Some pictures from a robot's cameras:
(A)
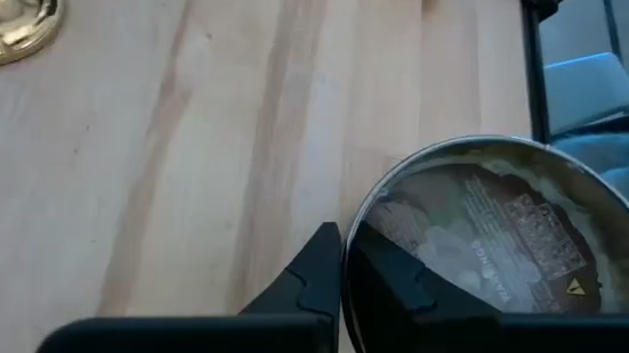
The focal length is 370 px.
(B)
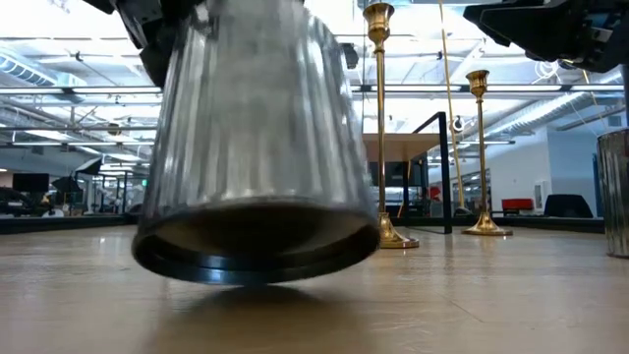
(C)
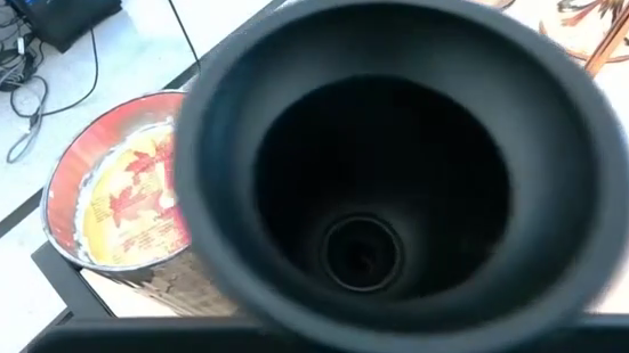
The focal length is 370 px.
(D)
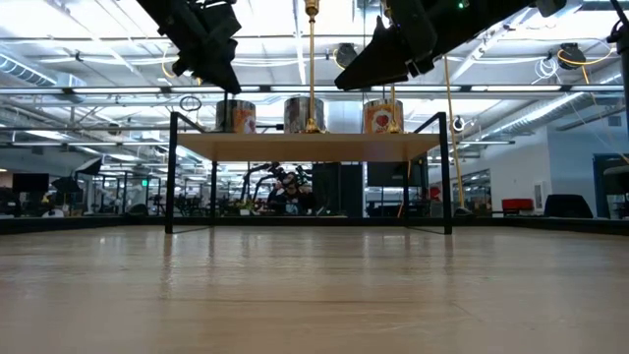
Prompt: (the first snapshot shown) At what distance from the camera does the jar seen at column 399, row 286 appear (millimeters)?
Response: Roughly 67 millimeters.

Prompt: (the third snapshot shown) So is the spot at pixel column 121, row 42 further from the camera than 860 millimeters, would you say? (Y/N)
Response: Y

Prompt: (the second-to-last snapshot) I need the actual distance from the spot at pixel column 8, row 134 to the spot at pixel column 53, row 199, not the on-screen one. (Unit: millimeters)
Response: I get 2007 millimeters.

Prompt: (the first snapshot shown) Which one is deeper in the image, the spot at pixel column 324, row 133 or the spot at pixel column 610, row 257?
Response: The spot at pixel column 324, row 133 sits farther back.

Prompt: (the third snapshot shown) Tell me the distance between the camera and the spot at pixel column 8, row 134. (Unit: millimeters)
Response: 1636 millimeters from the camera.

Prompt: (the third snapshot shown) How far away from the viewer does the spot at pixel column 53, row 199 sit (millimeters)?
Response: I'd say 129 millimeters.

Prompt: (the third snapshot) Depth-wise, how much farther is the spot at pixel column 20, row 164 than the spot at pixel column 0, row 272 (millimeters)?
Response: I'd say 244 millimeters.

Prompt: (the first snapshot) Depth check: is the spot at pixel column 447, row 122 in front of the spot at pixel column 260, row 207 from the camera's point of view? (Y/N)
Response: N

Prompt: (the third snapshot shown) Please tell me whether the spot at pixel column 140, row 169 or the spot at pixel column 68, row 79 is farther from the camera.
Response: That would be the spot at pixel column 68, row 79.

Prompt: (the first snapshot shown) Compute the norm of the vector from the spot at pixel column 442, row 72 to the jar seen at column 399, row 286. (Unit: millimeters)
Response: It's about 201 millimeters.

